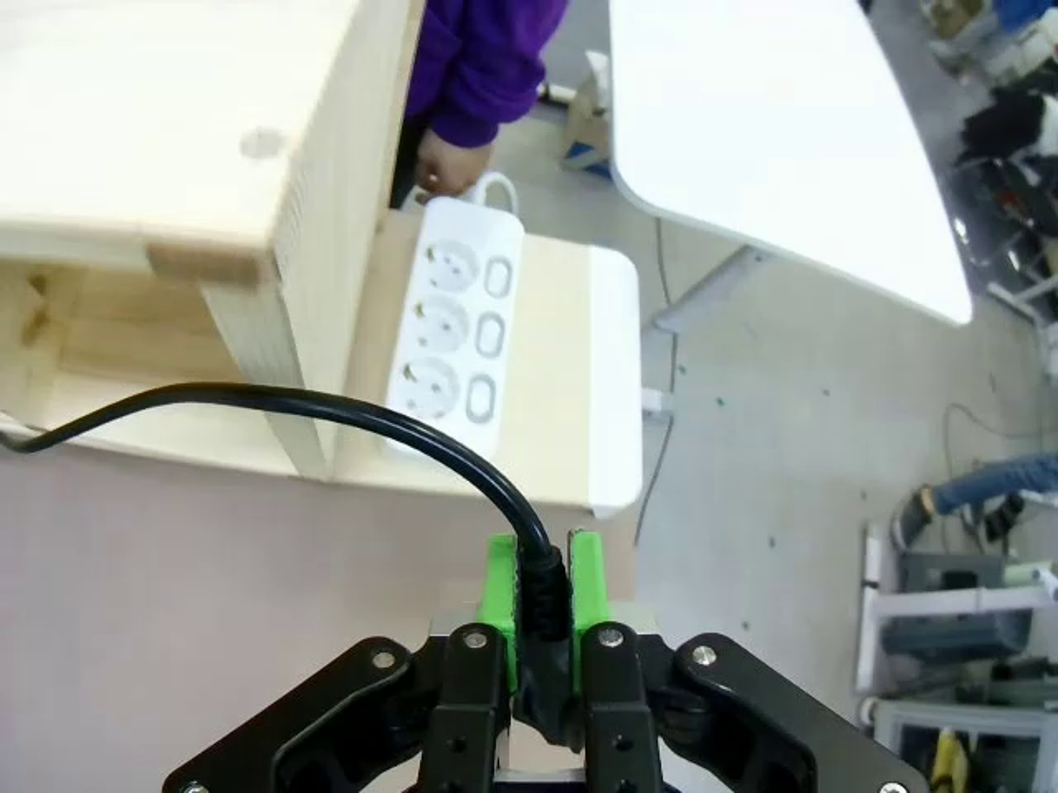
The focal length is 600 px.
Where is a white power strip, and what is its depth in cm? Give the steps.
Position in the image: (457, 321)
Opposite edges: (402, 318), (511, 335)
Size in pixels = √((511 − 402)² + (335 − 318)²) = 110 px
True size ≈ 7.1 cm
Distance from the camera = focal length × true size / size in pixels = 600 × 7.1 / 110 = 38.7 cm
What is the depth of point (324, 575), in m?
0.385
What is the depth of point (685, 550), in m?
1.476
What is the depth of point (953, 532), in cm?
177.5
